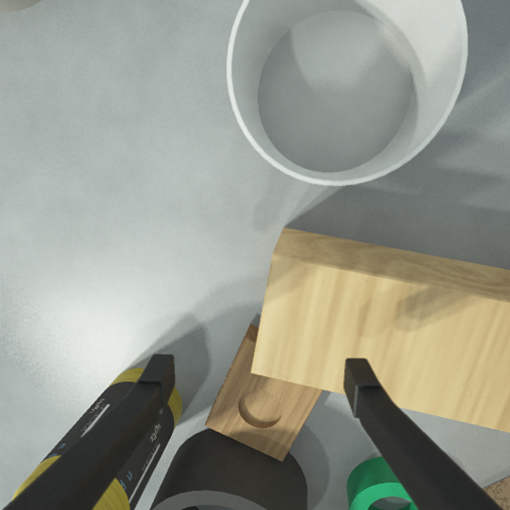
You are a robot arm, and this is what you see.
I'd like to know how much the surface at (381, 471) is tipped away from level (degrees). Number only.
90
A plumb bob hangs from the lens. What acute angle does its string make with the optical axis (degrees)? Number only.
17
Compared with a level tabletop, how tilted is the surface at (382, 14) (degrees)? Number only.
90
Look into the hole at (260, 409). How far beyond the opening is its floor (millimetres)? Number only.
4
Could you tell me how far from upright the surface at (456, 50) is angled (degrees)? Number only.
0
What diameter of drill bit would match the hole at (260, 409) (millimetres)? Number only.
26
